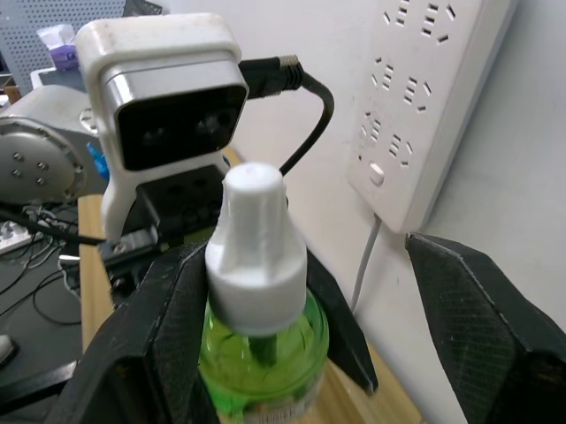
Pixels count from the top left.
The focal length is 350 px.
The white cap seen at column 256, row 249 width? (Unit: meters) 0.028 m
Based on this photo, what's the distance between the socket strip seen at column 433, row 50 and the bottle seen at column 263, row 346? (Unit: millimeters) 187 mm
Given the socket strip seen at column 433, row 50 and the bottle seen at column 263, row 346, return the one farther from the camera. the socket strip
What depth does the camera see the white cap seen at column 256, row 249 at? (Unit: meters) 0.089 m
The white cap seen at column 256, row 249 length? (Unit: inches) 1.8 in
